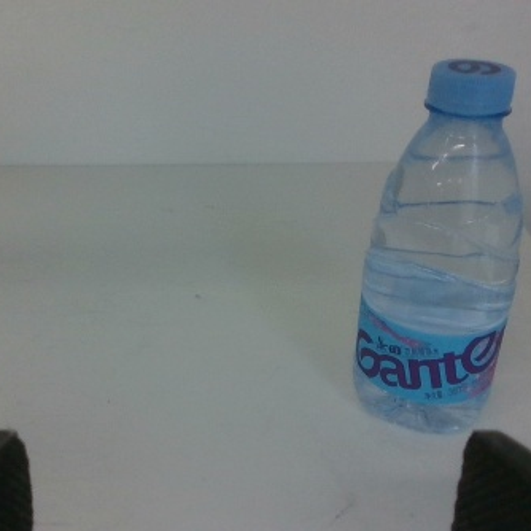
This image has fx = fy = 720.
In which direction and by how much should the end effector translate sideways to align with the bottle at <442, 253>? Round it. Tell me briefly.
9 cm right to line up with the bottle at <442, 253>.
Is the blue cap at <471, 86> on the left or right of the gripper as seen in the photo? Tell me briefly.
From what I can see, right.
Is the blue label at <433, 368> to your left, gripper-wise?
nope
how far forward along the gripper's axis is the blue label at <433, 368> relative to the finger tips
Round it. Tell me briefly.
Around 18 cm to go.
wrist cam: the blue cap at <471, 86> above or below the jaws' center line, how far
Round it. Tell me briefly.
Approximately 5 cm up.
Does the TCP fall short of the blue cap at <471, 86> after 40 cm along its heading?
nope
